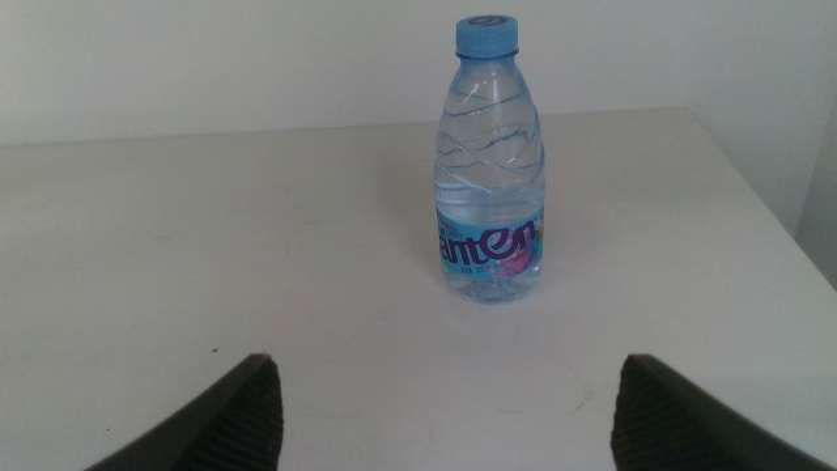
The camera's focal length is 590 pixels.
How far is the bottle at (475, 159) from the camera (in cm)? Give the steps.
Physical span ≈ 6.0 cm
Opposite edges: (436, 159), (544, 159)
Span in the image = 544 − 436 = 108 px
Depth = focal length × physical span ÷ span in the image = 590 × 6.0 ÷ 108 = 32.8 cm
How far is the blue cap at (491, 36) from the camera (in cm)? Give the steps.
Physical span ≈ 2.9 cm
Opposite edges: (457, 36), (517, 36)
Span in the image = 517 − 457 = 60 px
Depth = focal length × physical span ÷ span in the image = 590 × 2.9 ÷ 60 = 28.5 cm
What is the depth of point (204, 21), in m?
0.589
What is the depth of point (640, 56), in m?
0.578
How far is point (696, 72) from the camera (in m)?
0.583
